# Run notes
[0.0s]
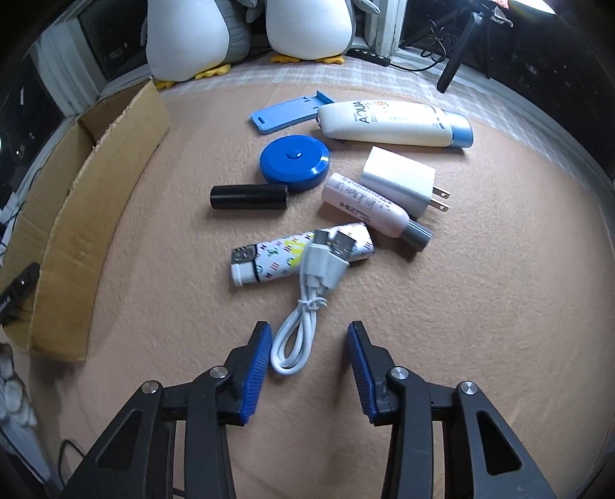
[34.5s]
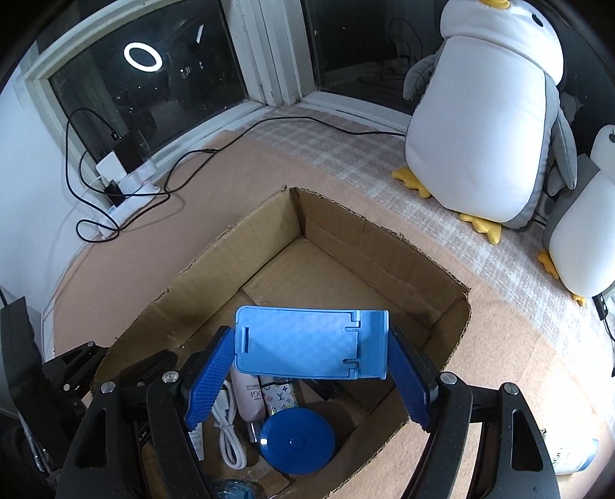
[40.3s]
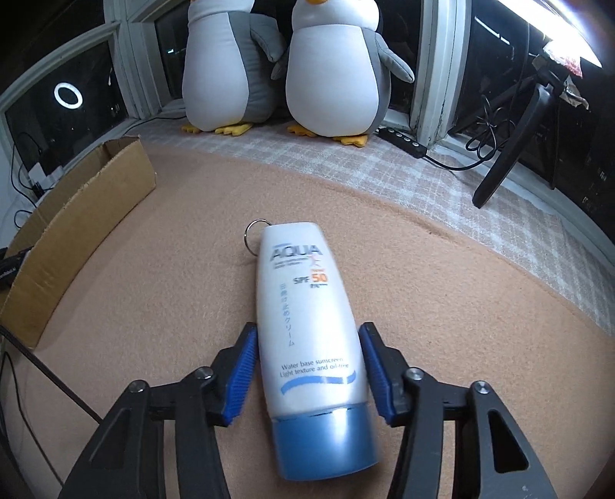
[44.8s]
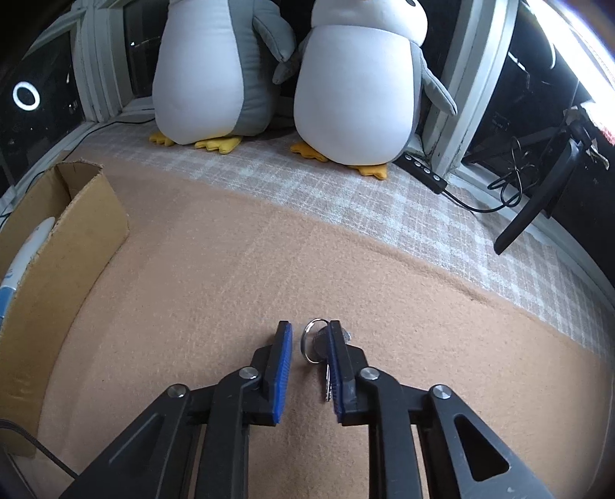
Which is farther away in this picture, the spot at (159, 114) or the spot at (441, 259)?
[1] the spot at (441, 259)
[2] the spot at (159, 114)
2
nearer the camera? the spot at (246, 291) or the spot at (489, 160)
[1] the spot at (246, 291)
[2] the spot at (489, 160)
1
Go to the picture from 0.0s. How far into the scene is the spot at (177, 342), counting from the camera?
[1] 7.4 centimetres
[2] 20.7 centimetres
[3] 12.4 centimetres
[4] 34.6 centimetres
3
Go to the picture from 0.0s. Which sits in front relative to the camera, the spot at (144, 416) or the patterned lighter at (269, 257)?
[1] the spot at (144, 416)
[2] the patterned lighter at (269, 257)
1
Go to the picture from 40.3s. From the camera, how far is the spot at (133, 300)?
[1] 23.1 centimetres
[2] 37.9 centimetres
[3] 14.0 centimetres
3
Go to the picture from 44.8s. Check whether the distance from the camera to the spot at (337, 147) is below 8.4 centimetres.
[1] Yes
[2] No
2
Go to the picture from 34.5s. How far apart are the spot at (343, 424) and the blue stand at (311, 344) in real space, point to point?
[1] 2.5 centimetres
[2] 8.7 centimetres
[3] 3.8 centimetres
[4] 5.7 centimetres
2
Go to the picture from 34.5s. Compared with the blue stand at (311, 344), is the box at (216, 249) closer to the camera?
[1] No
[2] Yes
1
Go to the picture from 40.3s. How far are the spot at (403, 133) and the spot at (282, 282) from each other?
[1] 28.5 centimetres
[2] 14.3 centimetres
1
